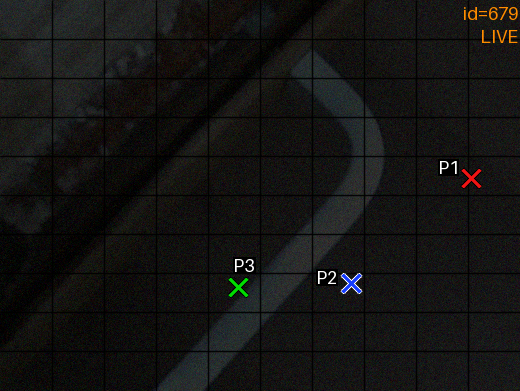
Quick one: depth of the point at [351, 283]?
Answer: 0.280 m.
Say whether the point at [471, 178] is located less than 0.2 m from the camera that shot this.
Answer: No.
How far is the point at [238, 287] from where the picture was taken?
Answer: 0.280 m.
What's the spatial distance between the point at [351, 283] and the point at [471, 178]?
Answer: 0.070 m.
